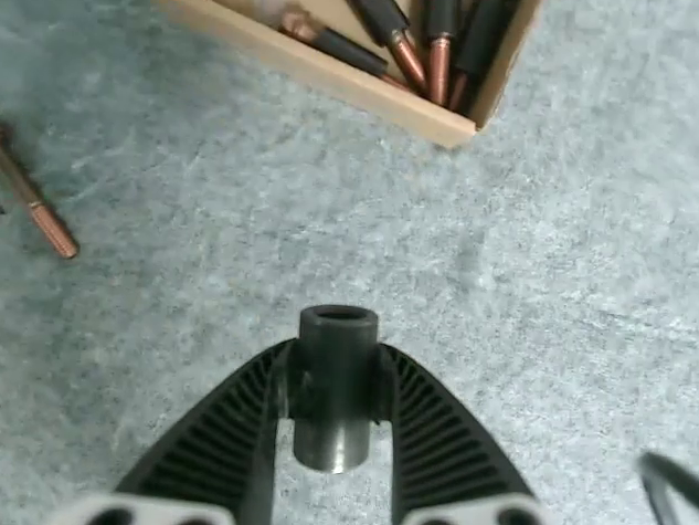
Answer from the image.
The image puts the loose bolt seen at column 31, row 205 at a depth of two hundred forty-two millimetres.
The direct distance between the cardboard box seen at column 327, row 69 and the black sleeve seen at column 336, row 382 works out to one hundred twenty-nine millimetres.
The distance from the camera to the black sleeve seen at column 336, row 382 comes out to one hundred seventeen millimetres.
For the spot at column 161, row 156 versus the cardboard box seen at column 327, row 69, closer to the camera is the cardboard box seen at column 327, row 69.
